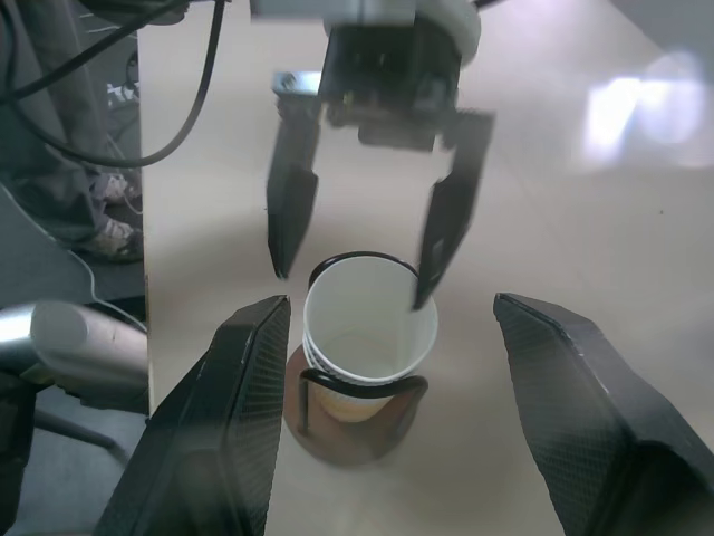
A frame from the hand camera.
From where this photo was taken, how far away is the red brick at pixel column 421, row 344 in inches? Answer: red brick not found
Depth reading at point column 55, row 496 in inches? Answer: 33.8 inches
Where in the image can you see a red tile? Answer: red tile not visible
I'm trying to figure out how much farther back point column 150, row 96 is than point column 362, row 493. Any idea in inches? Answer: 6.9 inches
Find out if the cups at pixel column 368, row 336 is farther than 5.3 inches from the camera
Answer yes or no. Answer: yes
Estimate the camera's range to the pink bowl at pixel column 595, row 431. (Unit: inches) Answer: pink bowl not visible
